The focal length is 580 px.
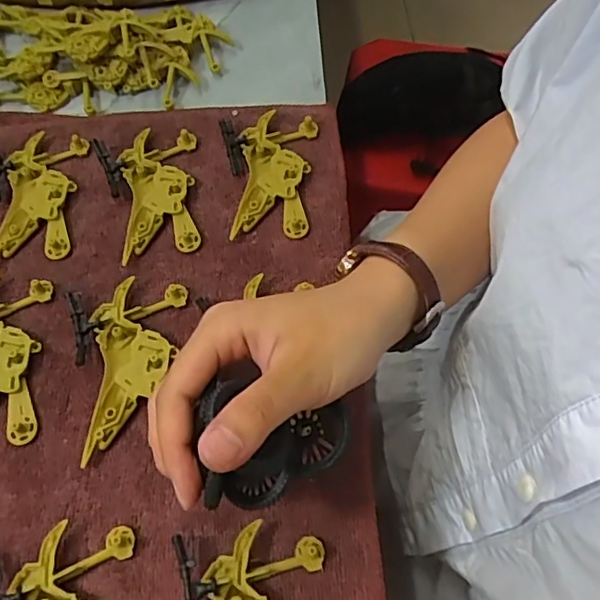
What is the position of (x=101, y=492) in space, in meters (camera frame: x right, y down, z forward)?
(-0.103, 0.098, 0.306)

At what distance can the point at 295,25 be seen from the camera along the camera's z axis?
0.490m

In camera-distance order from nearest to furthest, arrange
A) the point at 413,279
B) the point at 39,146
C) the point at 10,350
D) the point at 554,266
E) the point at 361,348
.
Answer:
the point at 554,266 → the point at 361,348 → the point at 413,279 → the point at 10,350 → the point at 39,146

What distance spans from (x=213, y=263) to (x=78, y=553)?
17.3 centimetres

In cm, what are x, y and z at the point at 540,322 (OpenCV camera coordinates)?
(9.1, 0.8, 22.7)

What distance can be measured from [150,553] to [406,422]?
16.9cm

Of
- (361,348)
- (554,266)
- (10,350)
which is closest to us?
(554,266)

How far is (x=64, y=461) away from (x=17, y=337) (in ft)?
0.254

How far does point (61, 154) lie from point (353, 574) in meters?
0.321

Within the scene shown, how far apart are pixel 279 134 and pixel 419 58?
50.8 cm

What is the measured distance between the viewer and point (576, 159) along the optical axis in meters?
0.216

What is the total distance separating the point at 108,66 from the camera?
427mm

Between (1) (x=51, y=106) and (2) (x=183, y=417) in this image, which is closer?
(2) (x=183, y=417)

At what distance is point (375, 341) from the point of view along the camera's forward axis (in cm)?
25.7

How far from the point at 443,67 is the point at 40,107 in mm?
570

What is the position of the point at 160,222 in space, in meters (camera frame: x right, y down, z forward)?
(-0.091, -0.051, 0.375)

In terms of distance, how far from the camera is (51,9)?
46.8 centimetres

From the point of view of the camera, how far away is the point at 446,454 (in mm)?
336

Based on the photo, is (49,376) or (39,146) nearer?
(49,376)

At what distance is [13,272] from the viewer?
0.361 metres

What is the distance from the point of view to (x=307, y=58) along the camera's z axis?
18.28 inches

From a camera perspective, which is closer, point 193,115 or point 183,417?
point 183,417

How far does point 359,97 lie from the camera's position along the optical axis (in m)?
0.815
